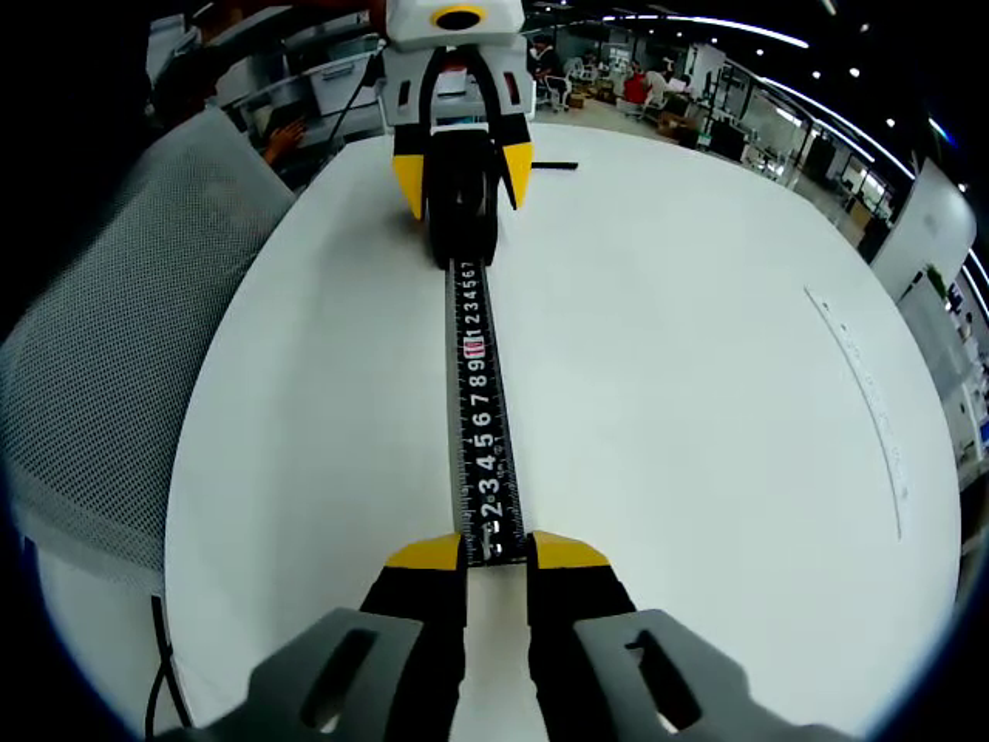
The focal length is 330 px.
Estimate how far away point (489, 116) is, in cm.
16.0
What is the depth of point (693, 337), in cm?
18.2
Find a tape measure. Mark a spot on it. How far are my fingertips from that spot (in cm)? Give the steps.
Where the fingertips would meet: pixel (509, 531), depth ≈ 12.5 cm
Tape measure: pixel (489, 513), depth ≈ 12.0 cm
Ahead = object depth - fingertip depth = 12.0 - 12.5 = -0.5 cm
Right of the fingertips ≈ -0.8 cm
Down from the fingertips ≈ -1.0 cm
Distance = √(ahead² + right² + down²) = √((-0.5)² + (-0.8)² + (-1.0)²) = 1.4 cm
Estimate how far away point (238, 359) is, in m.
0.170
